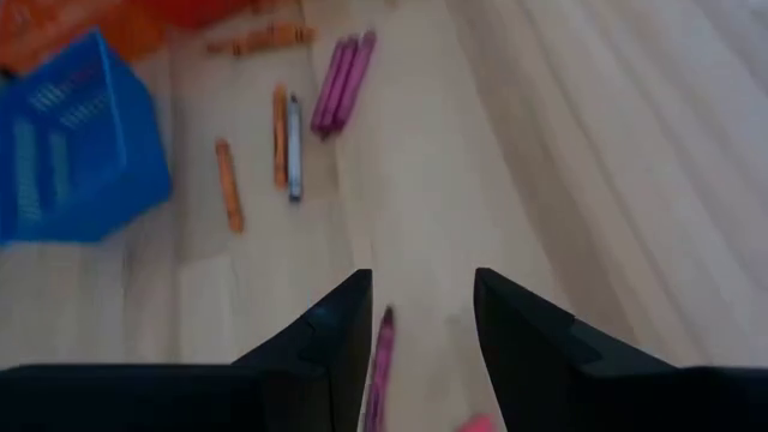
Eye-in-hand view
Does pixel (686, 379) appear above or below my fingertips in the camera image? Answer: below
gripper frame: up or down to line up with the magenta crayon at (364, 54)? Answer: up
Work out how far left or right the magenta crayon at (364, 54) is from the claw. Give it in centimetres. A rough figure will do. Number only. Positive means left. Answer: +3
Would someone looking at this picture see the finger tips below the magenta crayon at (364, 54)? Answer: yes
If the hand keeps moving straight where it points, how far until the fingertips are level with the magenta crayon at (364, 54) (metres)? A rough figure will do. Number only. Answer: 0.23
